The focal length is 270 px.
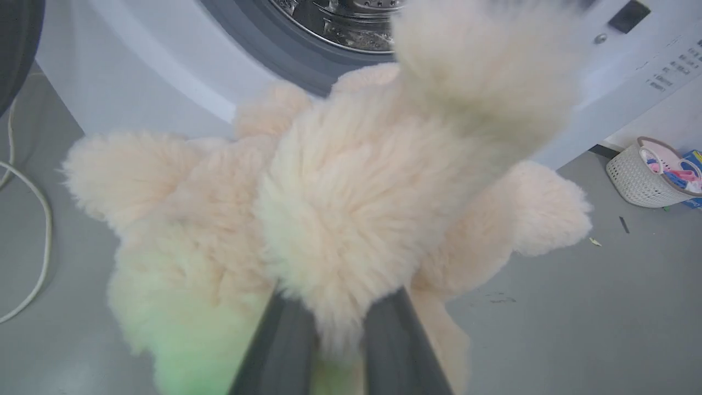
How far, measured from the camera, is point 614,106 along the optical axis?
24.5 cm

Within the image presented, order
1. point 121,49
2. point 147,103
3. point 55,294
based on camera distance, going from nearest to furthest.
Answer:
1. point 121,49
2. point 147,103
3. point 55,294

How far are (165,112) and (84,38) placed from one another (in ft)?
0.327

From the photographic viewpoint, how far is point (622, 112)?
0.242 metres

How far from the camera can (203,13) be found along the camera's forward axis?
239 millimetres

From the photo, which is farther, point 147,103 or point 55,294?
point 55,294

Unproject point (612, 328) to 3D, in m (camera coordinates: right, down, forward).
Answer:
(0.685, 0.355, 0.644)

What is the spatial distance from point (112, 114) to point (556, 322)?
3.088 feet

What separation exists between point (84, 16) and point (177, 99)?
102mm

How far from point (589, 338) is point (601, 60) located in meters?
0.710

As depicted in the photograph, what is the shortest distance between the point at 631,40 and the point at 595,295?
76.2 centimetres

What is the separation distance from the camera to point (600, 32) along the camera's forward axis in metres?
0.207

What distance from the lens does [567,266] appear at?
707mm

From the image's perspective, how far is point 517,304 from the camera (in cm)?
60.5

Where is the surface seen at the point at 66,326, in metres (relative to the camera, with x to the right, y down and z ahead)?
(-0.404, 0.196, 0.365)

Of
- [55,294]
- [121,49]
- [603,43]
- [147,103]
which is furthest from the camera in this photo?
[55,294]

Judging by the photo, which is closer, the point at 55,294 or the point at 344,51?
the point at 344,51

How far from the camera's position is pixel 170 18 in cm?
24.0

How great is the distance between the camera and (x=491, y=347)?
534 millimetres

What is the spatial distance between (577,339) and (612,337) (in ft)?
0.434

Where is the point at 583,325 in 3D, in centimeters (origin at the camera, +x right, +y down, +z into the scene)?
(58.4, 33.1, 62.5)

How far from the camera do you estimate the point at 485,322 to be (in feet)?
1.833

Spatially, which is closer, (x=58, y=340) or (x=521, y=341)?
(x=58, y=340)
